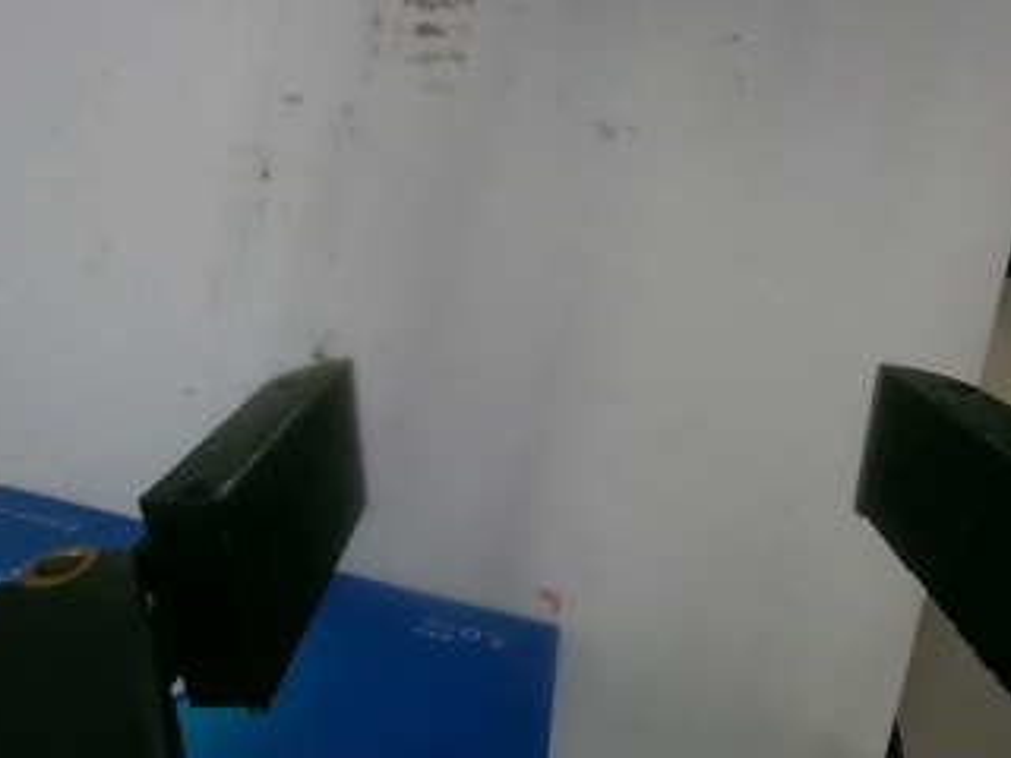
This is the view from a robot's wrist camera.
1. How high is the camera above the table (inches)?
The camera is at 10.6 inches.
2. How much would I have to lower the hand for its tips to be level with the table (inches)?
I'd estimate 6.2 inches.
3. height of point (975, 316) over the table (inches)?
It's 0.0 inches up.
